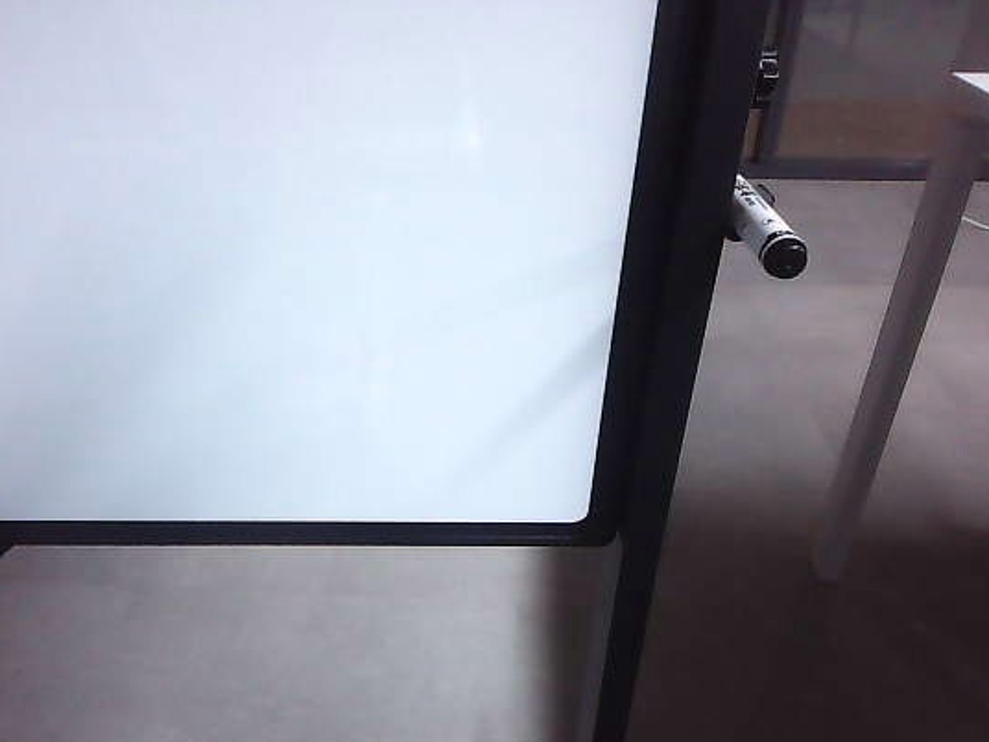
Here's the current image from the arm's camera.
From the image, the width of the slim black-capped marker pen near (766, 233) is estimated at 1.7 centimeters.
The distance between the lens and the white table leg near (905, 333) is 116.8 centimeters.
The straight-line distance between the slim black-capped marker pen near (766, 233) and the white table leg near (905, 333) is 100.2 centimeters.
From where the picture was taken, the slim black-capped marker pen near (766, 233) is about 31.8 centimeters away.
